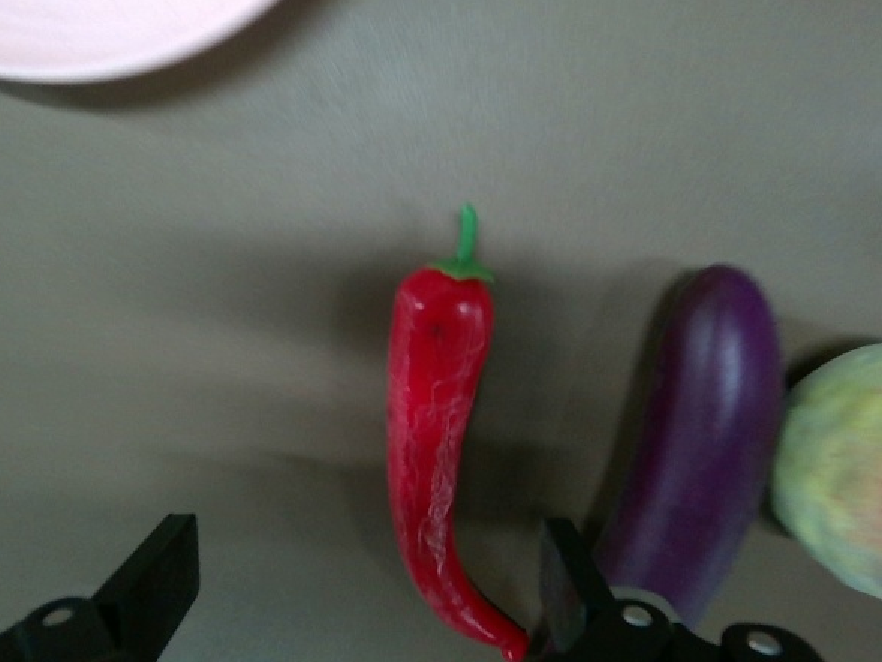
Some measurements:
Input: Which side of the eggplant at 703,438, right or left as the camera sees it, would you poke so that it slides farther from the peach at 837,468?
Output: Right
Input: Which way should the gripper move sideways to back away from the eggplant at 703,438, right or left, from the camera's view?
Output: Left
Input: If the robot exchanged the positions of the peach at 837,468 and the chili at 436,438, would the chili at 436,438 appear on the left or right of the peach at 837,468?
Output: Right
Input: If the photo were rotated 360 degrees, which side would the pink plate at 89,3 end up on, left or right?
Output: Left
